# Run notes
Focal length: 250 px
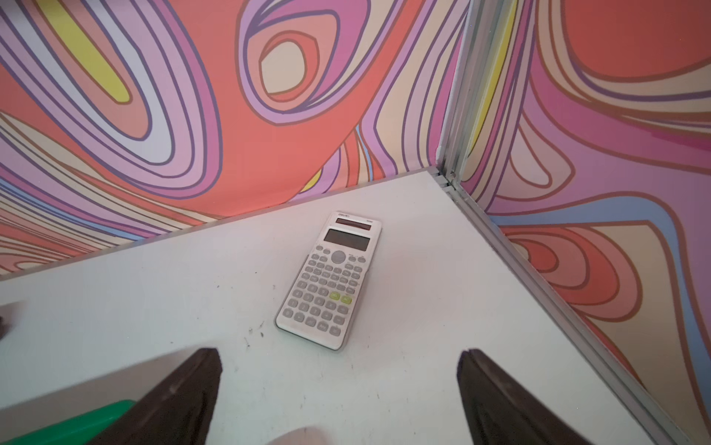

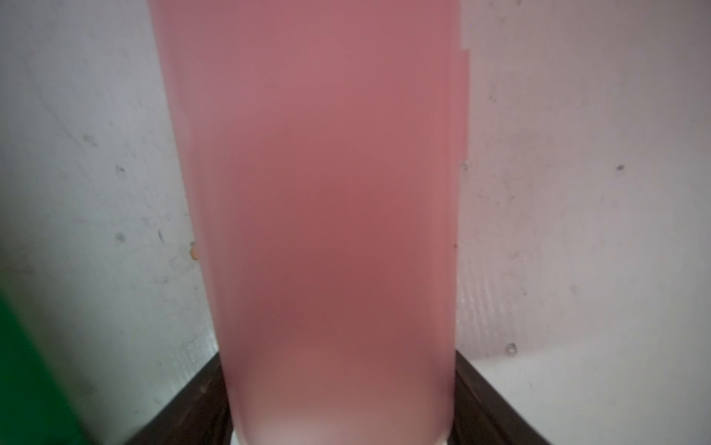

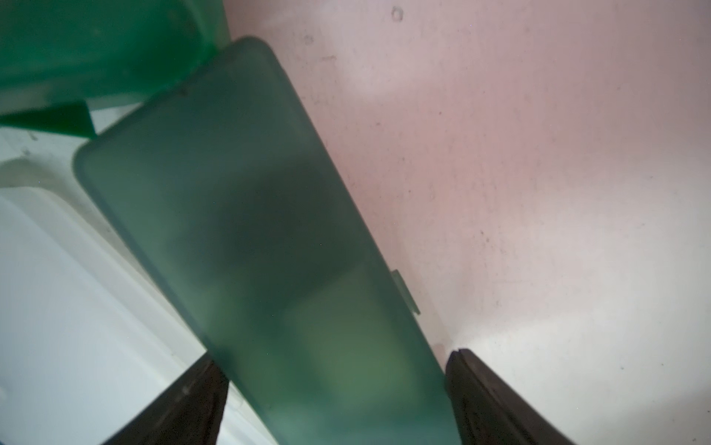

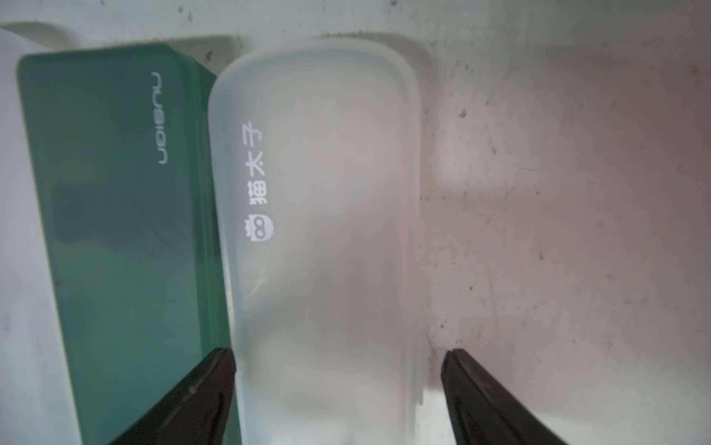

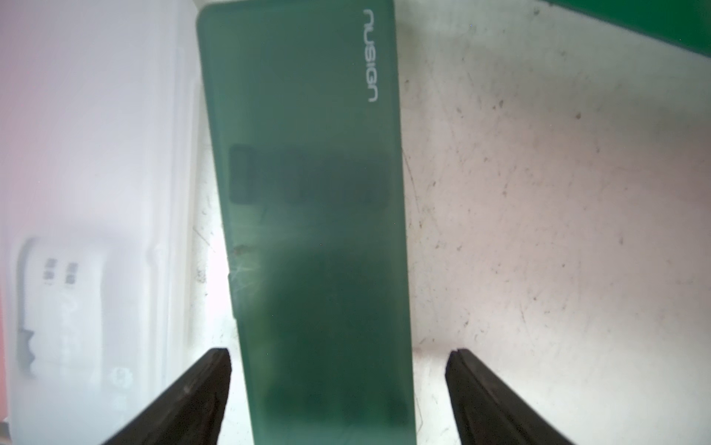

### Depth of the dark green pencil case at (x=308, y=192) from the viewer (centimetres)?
9.8 cm

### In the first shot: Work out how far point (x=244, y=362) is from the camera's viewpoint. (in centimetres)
25.6 cm

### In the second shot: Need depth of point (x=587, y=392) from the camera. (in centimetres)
10.8 cm

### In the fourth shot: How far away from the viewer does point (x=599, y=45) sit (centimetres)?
8.5 cm

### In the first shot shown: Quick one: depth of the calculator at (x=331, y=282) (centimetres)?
29.8 cm

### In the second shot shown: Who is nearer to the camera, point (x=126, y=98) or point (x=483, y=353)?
point (x=126, y=98)

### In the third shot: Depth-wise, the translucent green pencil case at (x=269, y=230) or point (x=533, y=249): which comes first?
the translucent green pencil case at (x=269, y=230)

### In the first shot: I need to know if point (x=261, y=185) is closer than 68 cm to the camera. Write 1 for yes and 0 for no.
1

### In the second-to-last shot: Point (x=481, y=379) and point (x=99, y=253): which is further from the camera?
point (x=99, y=253)

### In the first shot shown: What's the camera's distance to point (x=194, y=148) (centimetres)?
35.9 cm

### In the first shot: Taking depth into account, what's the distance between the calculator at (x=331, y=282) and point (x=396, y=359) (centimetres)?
10.4 cm

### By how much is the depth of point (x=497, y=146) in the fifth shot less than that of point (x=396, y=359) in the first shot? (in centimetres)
13.7 cm

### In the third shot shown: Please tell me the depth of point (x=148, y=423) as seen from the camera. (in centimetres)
6.3 cm

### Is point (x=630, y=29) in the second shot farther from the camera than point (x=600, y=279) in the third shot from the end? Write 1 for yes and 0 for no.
0

